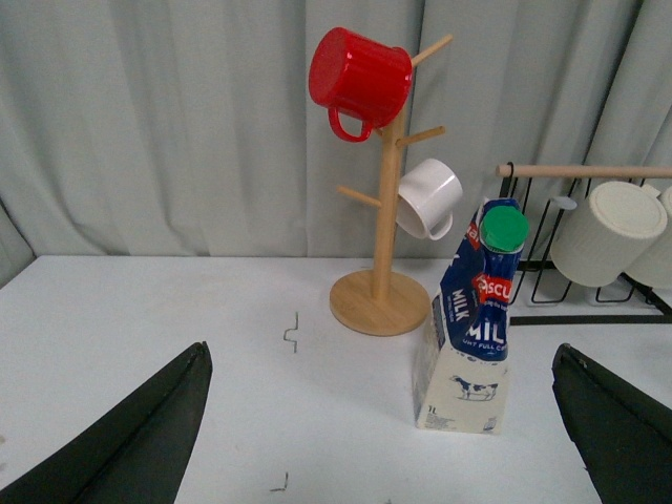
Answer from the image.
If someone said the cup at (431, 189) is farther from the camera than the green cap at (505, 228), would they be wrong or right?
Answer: right
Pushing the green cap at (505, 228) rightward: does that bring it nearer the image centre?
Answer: no
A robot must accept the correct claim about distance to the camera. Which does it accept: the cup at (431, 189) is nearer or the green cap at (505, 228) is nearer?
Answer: the green cap is nearer
